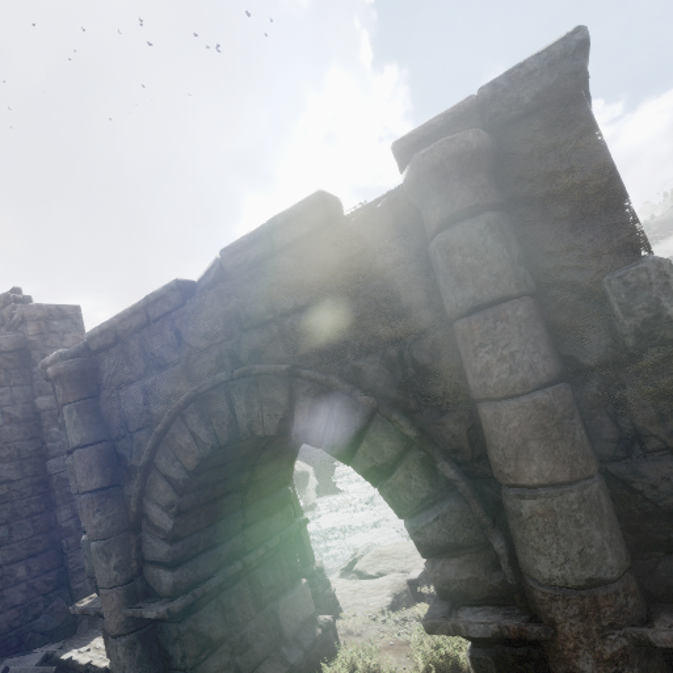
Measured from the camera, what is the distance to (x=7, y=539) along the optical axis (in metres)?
8.28

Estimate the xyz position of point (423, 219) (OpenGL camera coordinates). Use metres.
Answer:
(0.66, 0.89, -3.33)

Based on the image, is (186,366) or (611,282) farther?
(186,366)

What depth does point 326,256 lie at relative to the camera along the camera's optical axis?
3949 mm

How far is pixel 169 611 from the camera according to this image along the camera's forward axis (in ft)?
15.7

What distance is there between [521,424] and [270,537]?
17.3 feet

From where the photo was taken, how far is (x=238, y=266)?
4436 millimetres

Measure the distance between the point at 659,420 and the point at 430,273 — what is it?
1.82 metres

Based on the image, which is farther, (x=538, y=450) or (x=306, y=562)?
(x=306, y=562)

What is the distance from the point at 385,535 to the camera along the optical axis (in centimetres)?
1923

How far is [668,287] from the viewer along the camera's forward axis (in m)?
2.63

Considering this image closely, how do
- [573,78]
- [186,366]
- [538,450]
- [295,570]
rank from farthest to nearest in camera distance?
1. [295,570]
2. [186,366]
3. [573,78]
4. [538,450]

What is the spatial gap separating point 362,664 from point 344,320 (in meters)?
5.66

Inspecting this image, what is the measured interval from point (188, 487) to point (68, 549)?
6.31 metres

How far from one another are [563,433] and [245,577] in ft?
17.6

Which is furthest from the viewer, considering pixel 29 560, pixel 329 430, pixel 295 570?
pixel 29 560

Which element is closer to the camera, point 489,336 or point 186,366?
point 489,336

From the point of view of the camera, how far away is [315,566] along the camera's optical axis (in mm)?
9305

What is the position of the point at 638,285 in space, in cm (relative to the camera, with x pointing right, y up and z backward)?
(188, 31, -270)

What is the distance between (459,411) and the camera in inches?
131

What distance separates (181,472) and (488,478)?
3.55 m

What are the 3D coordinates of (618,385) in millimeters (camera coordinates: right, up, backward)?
(1865, -332, -2817)

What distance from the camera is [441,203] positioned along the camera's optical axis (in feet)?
10.2
